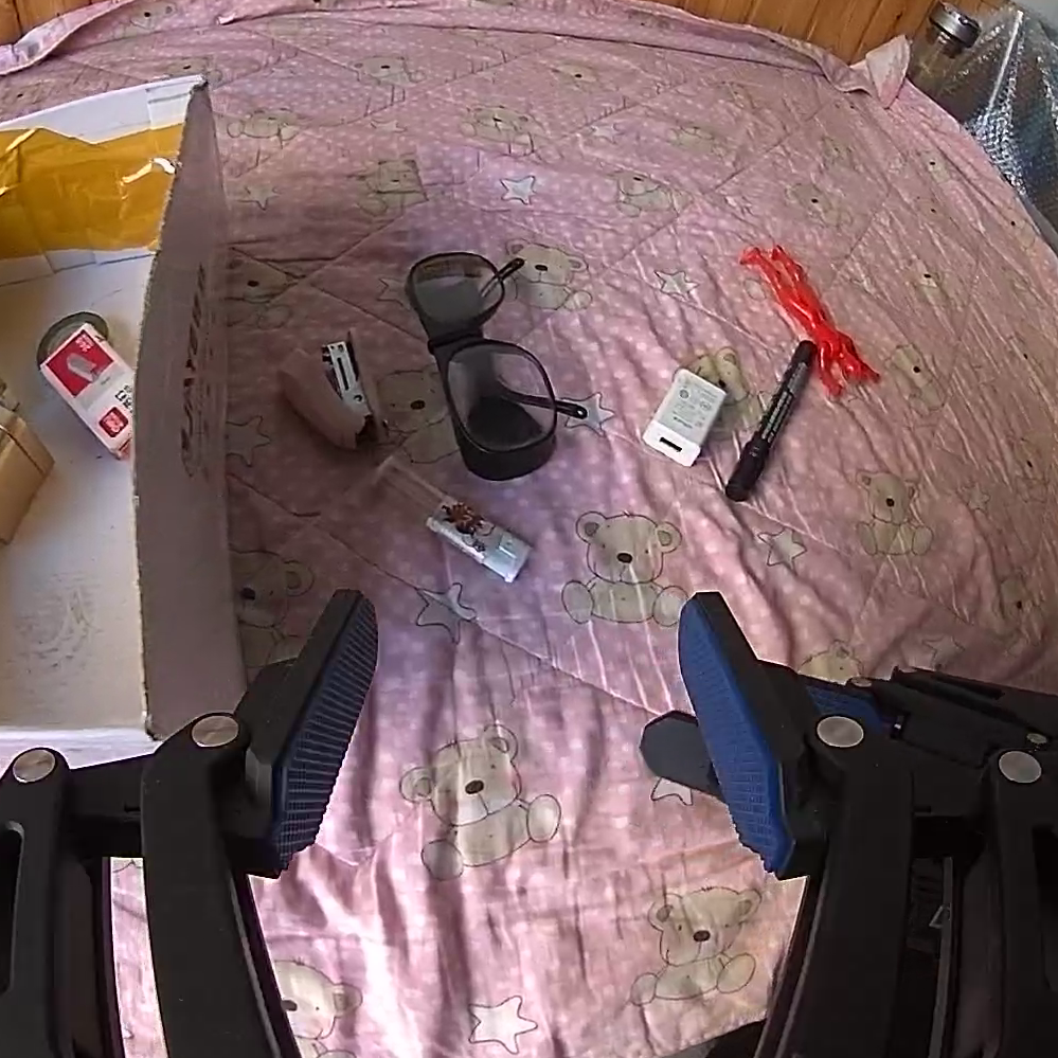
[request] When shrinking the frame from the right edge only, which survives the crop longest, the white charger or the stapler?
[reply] the stapler
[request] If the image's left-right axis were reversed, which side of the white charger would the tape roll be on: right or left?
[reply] right
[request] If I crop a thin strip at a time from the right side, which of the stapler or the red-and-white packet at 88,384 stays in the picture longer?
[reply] the red-and-white packet
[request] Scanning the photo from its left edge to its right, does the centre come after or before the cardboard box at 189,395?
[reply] after
